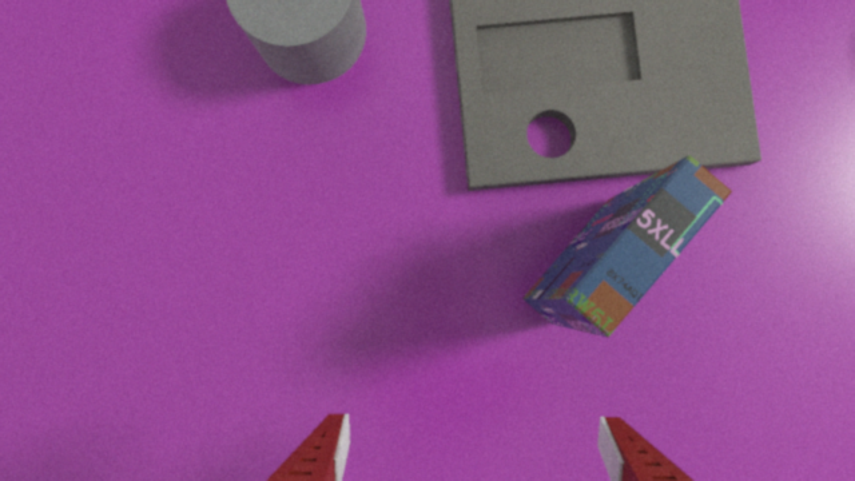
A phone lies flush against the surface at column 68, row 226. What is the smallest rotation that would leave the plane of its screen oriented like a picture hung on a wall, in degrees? 90
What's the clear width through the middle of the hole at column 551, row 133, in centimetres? 1.9
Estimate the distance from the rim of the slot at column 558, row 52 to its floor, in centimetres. 0.4
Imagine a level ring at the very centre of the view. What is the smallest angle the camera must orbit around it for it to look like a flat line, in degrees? 85
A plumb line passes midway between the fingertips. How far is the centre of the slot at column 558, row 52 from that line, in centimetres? 13.6
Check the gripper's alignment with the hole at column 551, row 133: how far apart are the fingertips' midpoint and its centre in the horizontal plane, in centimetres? 10.4
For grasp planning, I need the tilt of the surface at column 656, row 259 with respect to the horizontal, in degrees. 0
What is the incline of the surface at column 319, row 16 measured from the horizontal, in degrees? 0
